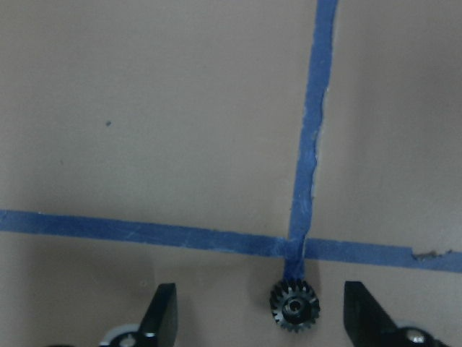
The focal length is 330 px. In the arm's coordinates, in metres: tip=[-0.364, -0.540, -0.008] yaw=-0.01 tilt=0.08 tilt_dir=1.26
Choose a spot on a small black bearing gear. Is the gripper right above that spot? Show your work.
Small black bearing gear: pixel (294, 303)
Where the gripper would land: (258, 294)
Error right in the picture: about 0.016 m
Error up in the picture: about -0.002 m
Picture right, in the arm's axes = (cos(yaw), sin(yaw)) = (cos(-0.01), sin(-0.01)) = (1.000, -0.010)
Picture up, in the arm's axes = (-sin(yaw), cos(yaw)) = (0.010, 1.000)
Move = error right * picture right + error up * picture up = 0.016 * (1.000, -0.010) + (-0.002) * (0.010, 1.000) = (0.016, -0.002) m
Target = tip + move = (-0.364, -0.540) + (0.016, -0.002) = (-0.348, -0.542) m
Distance to move = sqrt(0.016^2 + (-0.002)^2) = 0.016 m
Lined up (within 0.02 m)? 0.016 < 0.02, so yes
